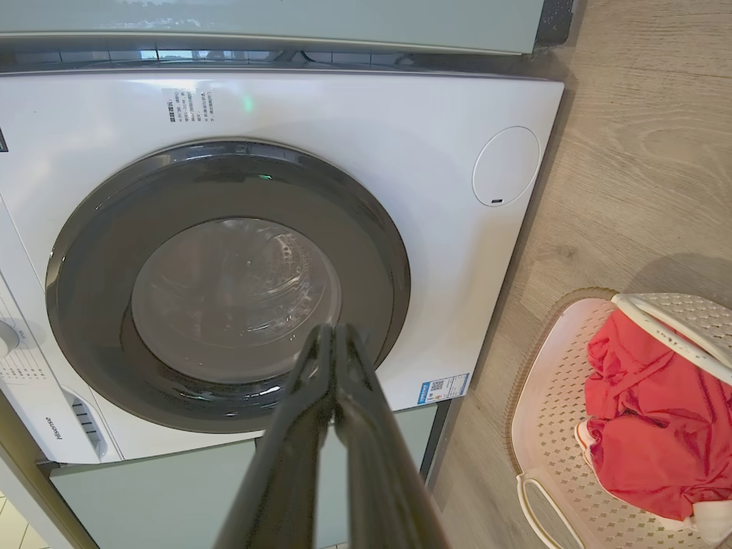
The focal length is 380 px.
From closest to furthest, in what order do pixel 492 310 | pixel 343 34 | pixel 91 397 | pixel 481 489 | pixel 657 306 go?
pixel 657 306 → pixel 343 34 → pixel 91 397 → pixel 492 310 → pixel 481 489

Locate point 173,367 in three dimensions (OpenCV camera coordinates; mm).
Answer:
(-299, 146, 556)

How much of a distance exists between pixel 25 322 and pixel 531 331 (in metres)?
0.772

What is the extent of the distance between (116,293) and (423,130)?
457mm

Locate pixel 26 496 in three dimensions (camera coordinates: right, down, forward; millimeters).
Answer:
(-582, 384, 568)

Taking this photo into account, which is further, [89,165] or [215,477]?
[215,477]

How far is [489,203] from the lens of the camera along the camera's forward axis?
1.916 ft

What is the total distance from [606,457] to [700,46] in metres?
0.463

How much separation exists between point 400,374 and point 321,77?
1.719ft

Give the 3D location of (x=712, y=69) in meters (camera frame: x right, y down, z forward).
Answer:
(0.350, -0.207, 0.388)

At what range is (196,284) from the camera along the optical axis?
51.7cm

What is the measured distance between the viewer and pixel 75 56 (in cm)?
35.9

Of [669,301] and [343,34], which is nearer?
[669,301]

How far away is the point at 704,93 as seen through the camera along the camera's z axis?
1.307 ft

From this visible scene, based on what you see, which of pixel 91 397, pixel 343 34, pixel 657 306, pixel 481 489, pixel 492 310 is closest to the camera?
pixel 657 306

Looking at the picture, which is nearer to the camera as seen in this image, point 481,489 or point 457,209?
point 457,209

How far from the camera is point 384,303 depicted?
0.575 m

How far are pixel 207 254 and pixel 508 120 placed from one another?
0.451 m

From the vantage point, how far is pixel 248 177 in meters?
0.418

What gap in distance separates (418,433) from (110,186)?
0.783 m

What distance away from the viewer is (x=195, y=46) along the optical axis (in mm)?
384

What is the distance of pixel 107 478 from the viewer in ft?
2.072

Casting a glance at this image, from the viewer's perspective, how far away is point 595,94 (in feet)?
1.694
